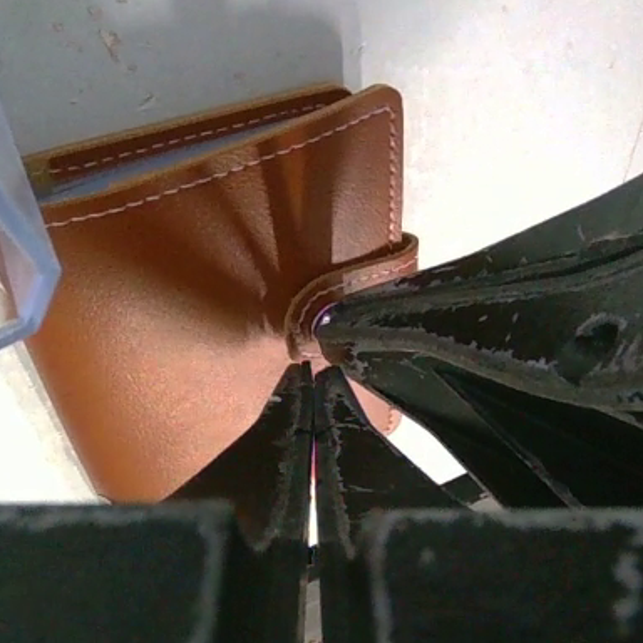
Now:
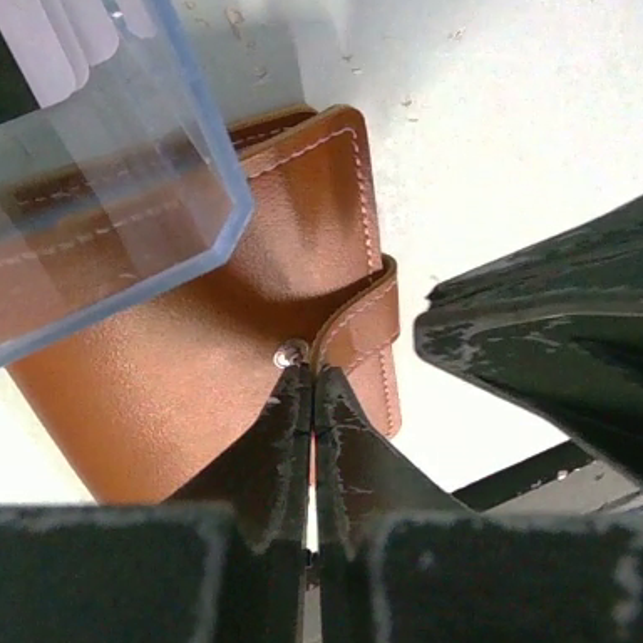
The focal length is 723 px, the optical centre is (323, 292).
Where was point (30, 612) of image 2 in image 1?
on the gripper
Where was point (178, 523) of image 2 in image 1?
on the gripper
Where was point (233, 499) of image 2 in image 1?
on the gripper
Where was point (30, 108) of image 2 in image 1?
out of view
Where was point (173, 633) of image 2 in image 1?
on the gripper
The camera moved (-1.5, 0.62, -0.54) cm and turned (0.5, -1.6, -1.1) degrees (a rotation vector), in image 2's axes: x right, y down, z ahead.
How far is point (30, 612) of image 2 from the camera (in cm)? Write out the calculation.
In image 1: it moves with the camera, so can't triangulate
Depth ≈ 3.1 cm
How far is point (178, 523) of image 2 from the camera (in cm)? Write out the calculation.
In image 1: it moves with the camera, so can't triangulate
Depth ≈ 3.4 cm
